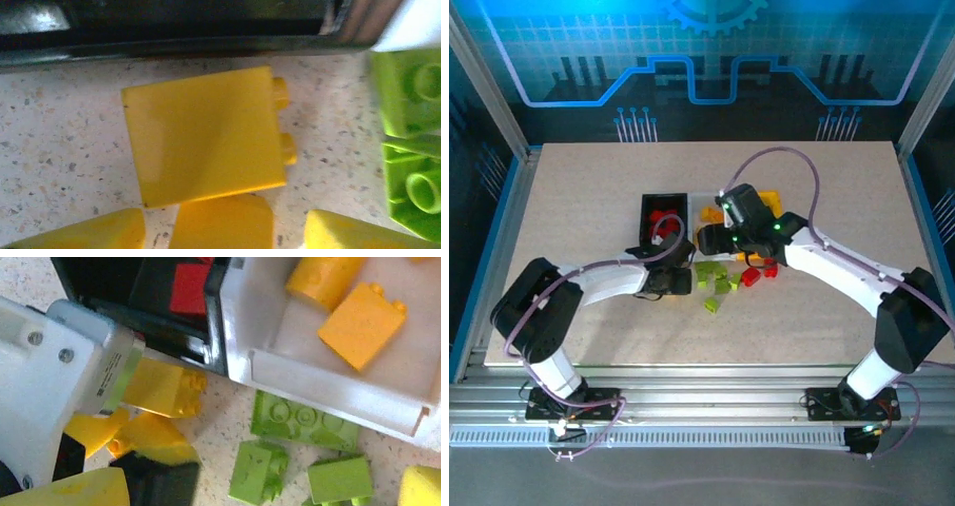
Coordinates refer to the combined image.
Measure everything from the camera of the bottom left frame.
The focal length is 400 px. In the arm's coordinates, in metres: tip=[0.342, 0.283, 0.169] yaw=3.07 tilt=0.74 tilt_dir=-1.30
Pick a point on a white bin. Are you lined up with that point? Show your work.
White bin: pixel (265, 266)
Where the gripper would land if lowered straight down: (331, 458)
Gap right in the picture ≈ -0.025 m
Gap up in the picture ≈ 0.097 m
Picture right, in the arm's axes = (cos(yaw), sin(yaw)) = (cos(3.07), sin(3.07)) = (-0.997, 0.072)
Picture up, in the arm's axes = (-sin(yaw), cos(yaw)) = (-0.072, -0.997)
Move = gap right × picture right + gap up × picture up = -0.025 × (-0.997, 0.072) + 0.097 × (-0.072, -0.997) = (0.018, -0.099) m
Goal = tip + move = (0.342, 0.283) + (0.018, -0.099) = (0.360, 0.184) m
Length of the move = √(0.018² + (-0.099)²) = 0.101 m
Lined up (within 0.02 m)? 0.101 ≥ 0.02, so no
